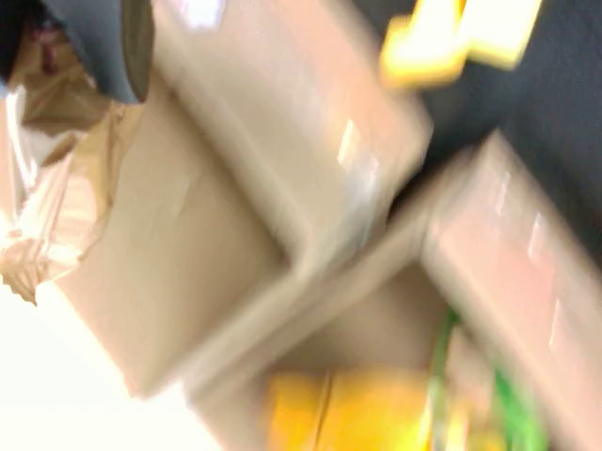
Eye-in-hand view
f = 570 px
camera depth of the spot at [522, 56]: 35.8 cm
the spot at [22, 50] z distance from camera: 10.7 cm
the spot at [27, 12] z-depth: 10.9 cm
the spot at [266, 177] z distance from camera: 25.2 cm
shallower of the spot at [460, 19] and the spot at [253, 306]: the spot at [253, 306]
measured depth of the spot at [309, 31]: 34.7 cm
